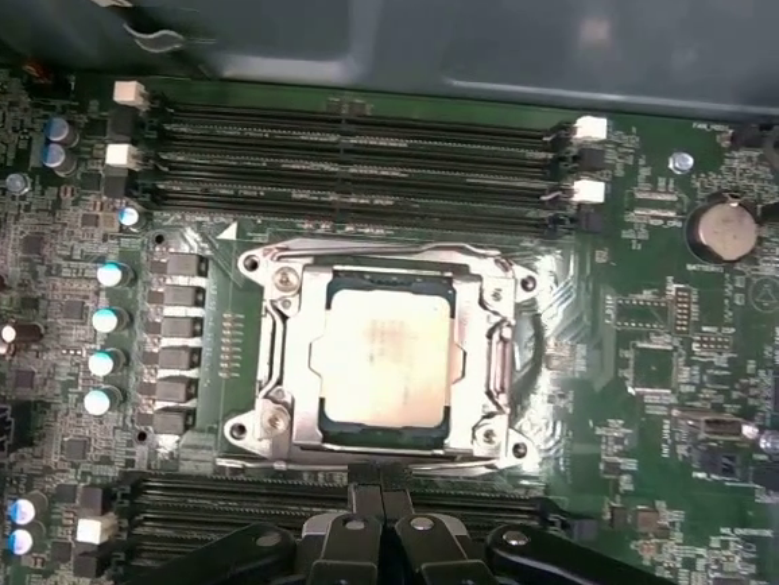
- To pick up the coin battery, how wide is it across, in m?
- approx. 0.024 m
- From the cpu seen at (382,357), how far is the coin battery seen at (721,227), in m?
- approx. 0.126 m
- i need the depth for the cpu
Answer in m.
- approx. 0.175 m
- How far back from the lens is the coin battery, in m?
- approx. 0.182 m
